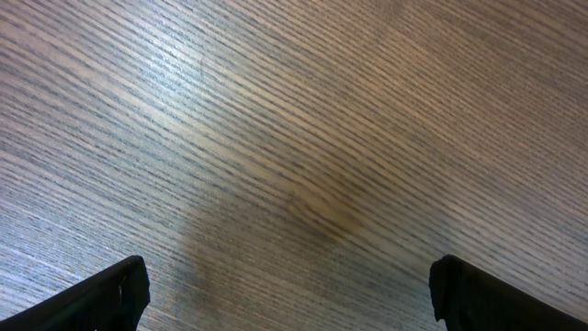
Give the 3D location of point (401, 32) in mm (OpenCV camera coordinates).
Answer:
(45, -56, 125)

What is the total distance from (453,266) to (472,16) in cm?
10.6

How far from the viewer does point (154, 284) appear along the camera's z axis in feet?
0.388

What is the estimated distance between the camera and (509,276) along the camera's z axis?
0.427ft

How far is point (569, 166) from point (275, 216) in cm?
13.2

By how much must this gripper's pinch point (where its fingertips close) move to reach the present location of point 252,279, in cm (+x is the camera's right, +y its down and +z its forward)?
(-1.7, 1.2, 2.6)

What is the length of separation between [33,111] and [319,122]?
0.111 m

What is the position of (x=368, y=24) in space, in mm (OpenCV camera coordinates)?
(31, -59, 124)

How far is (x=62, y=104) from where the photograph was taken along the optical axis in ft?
0.375

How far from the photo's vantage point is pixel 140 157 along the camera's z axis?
11.7 cm

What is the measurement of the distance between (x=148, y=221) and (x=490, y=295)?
11.5cm

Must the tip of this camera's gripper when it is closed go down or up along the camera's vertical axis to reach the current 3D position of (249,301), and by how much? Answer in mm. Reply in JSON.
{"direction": "down", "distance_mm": 21}

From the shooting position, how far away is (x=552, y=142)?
0.429 feet

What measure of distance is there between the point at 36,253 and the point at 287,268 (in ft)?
0.321

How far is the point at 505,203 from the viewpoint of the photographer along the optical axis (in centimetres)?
12.9

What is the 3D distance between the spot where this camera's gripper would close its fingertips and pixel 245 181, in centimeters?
4.2

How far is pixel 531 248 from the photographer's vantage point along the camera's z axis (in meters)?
0.131

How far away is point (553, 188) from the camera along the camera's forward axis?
131mm

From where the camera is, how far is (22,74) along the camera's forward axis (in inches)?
4.45

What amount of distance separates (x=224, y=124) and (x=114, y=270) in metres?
0.063

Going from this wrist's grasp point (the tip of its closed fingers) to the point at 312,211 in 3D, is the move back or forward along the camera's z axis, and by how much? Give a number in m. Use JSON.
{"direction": "forward", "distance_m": 0.028}

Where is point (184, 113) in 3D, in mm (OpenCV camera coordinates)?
(-44, -21, 118)
